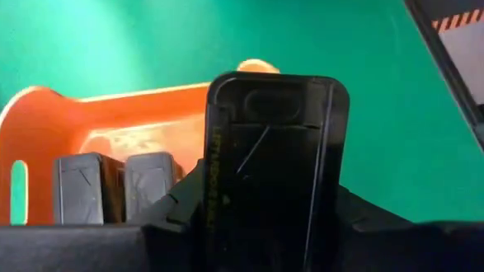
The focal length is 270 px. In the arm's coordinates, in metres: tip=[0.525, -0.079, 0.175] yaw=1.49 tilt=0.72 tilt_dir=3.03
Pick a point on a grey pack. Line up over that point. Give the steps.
Grey pack: at (274, 165)
Where the gripper would land: (247, 172)
Gap right in the image ≈ 0.002 m
Gap up in the image ≈ -0.008 m (as if seen from straight overhead; perspective puts the point's pixel above the landing spot)
Image right, in the arm's axes = (cos(yaw), sin(yaw)) = (cos(1.49), sin(1.49)) = (0.081, 0.997)
Image up, in the arm's axes = (-sin(yaw), cos(yaw)) = (-0.997, 0.081)
Move = gap right × image right + gap up × image up = 0.002 × (0.081, 0.997) + (-0.008) × (-0.997, 0.081) = (0.008, 0.001) m
New position = tip + move = (0.525, -0.079) + (0.008, 0.001) = (0.533, -0.078) m
Distance to move = √(0.008² + 0.001²) = 0.008 m
Lined up already (within 0.02 m)? 0.008 < 0.02, so yes
